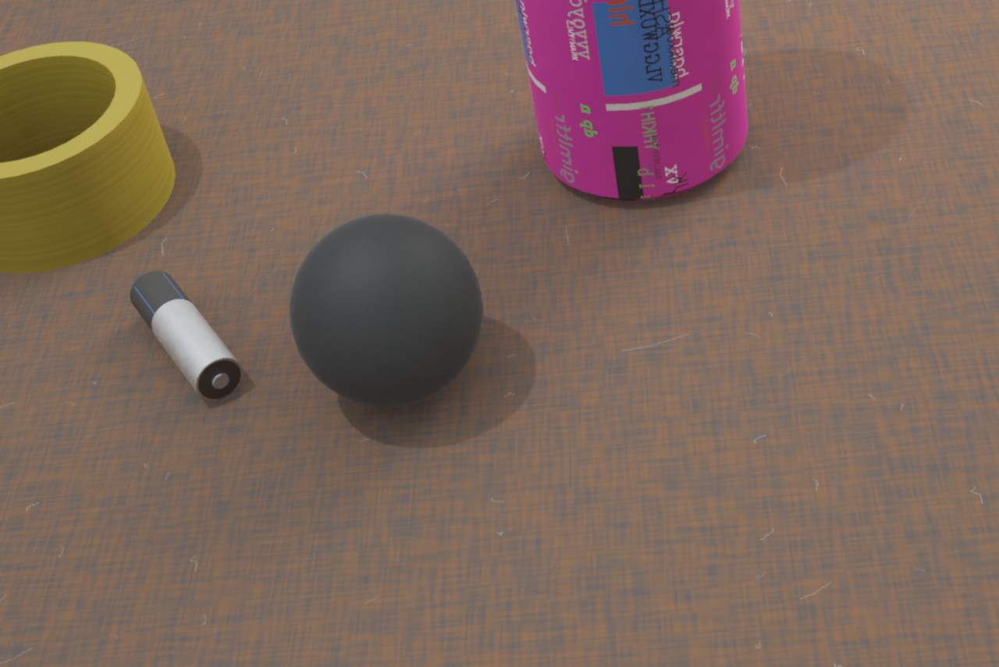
width of the ball in scene (cm) = 6
the battery grasp width (cm) = 2
